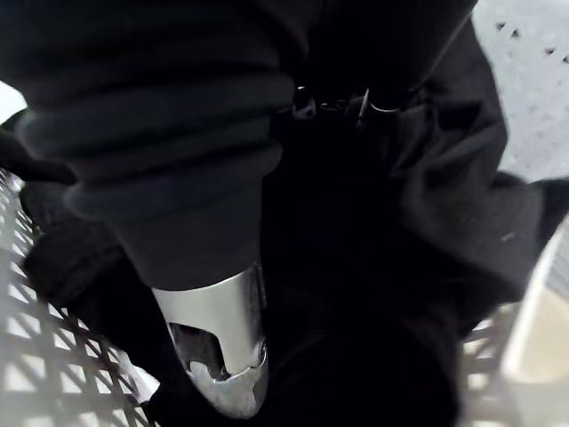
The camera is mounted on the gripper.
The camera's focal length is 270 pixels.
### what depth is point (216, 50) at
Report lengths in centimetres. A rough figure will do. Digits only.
4

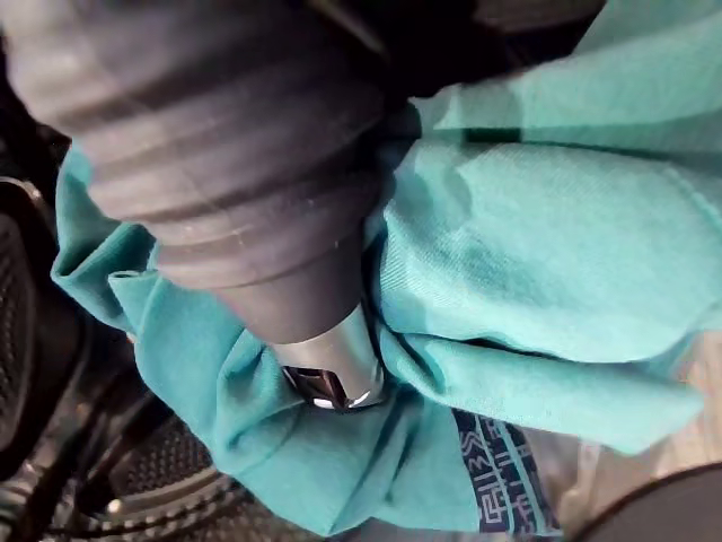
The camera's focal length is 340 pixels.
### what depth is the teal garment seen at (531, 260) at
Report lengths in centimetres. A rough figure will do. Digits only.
6

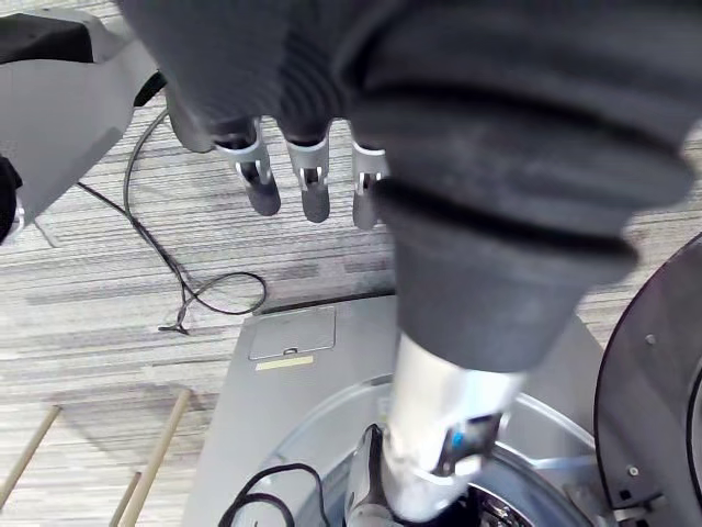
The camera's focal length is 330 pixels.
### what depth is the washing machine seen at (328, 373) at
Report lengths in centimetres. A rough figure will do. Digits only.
46

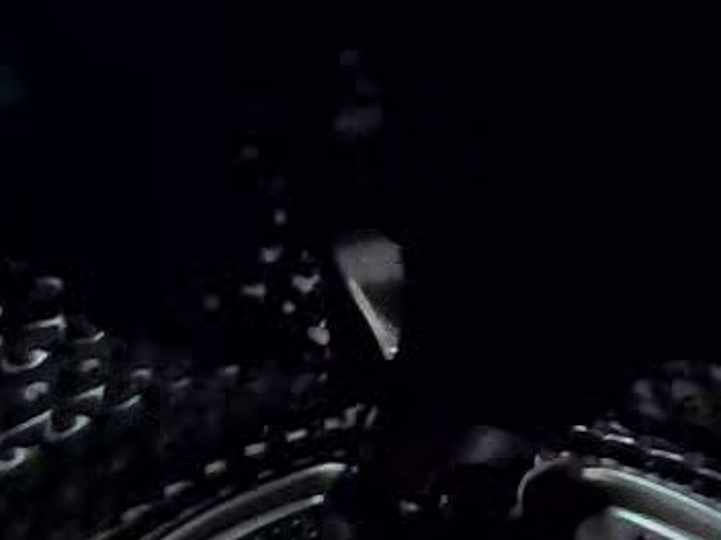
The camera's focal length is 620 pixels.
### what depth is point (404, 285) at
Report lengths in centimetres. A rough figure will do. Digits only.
7

